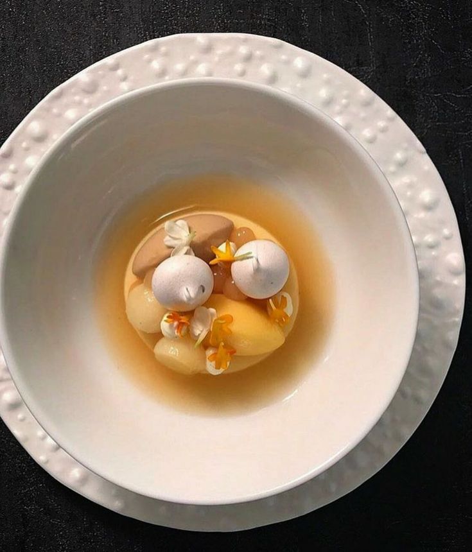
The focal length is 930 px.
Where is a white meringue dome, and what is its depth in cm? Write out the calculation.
Pixel: (182, 283)
Edges: (152, 289), (212, 276)
Size in pixels = sqrt((212 - 152)^2 + (289 - 276)^2) = 61 px
Real size: about 2.7 cm
Depth = focal length * real size / size in pixels = 930 * 2.7 / 61 = 41.2 cm
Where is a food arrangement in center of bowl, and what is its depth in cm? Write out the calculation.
Pixel: (210, 293)
Edges: (127, 276), (297, 311)
Size in pixels = sqrt((297 - 127)^2 + (311 - 276)^2) = 174 px
Real size: about 8.0 cm
Depth = focal length * real size / size in pixels = 930 * 8.0 / 174 = 42.8 cm
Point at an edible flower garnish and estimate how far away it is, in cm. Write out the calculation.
Pixel: (201, 323)
Edges: (195, 346), (207, 308)
Size in pixels = sqrt((207 - 195)^2 + (346 - 308)^2) = 40 px
Real size: about 1.8 cm
Depth = focal length * real size / size in pixels = 930 * 1.8 / 40 = 41.9 cm
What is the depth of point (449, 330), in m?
0.408
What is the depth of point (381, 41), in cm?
46.0
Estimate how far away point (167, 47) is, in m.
0.412
